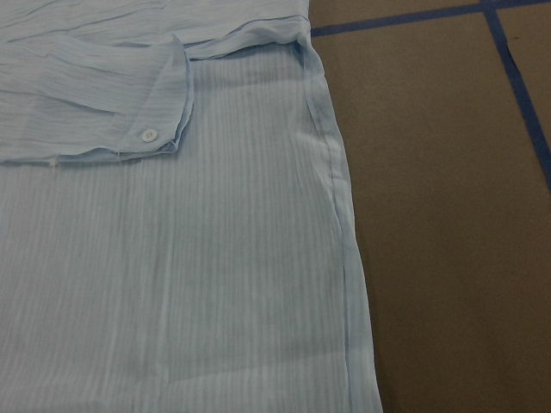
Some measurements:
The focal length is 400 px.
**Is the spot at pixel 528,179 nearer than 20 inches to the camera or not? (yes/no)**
Yes.

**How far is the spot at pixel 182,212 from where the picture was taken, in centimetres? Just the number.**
29.0

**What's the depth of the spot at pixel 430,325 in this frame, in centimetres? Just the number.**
23.9

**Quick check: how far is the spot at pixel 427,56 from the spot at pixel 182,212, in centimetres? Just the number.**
22.7

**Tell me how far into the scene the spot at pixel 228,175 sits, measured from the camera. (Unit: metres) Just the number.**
0.297

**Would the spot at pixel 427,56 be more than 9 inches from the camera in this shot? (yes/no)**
Yes.

